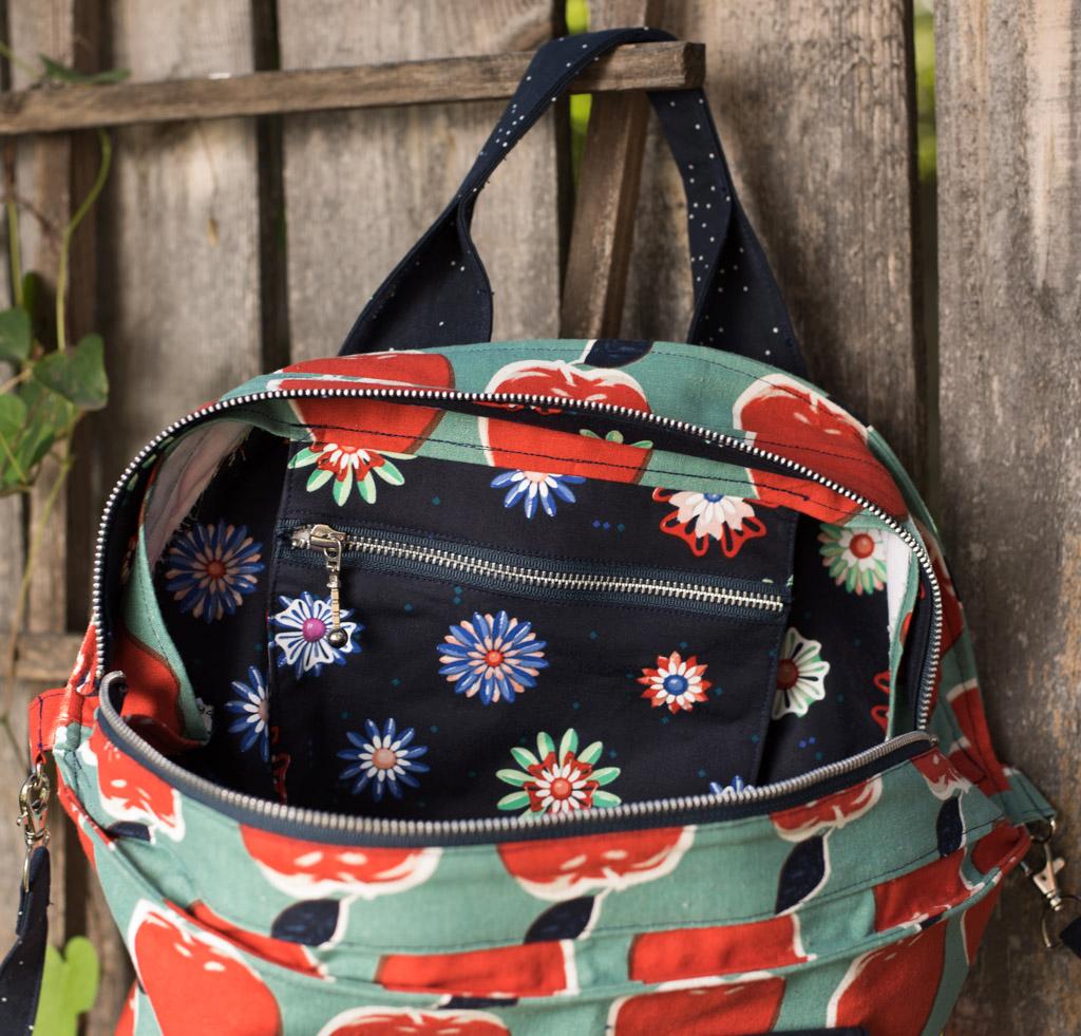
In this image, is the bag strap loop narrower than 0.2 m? yes
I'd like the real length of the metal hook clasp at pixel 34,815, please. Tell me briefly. 0.043 m or so.
